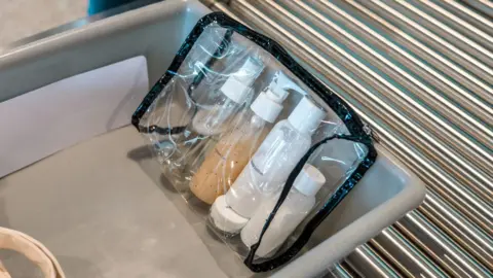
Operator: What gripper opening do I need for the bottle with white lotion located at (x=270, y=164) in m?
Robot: A grasp on the bottle with white lotion located at (x=270, y=164) requires a jaw opening of about 0.035 meters.
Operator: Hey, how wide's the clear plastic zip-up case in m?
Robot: The real width of the clear plastic zip-up case is roughly 0.205 meters.
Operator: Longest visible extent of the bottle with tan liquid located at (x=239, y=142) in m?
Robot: End to end, the bottle with tan liquid located at (x=239, y=142) spans about 0.136 meters.
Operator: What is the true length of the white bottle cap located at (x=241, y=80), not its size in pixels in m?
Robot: The span of the white bottle cap located at (x=241, y=80) along its longest direction is 0.043 meters.
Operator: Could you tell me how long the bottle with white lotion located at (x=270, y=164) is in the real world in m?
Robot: Measured end to end, the bottle with white lotion located at (x=270, y=164) is approximately 0.138 meters.
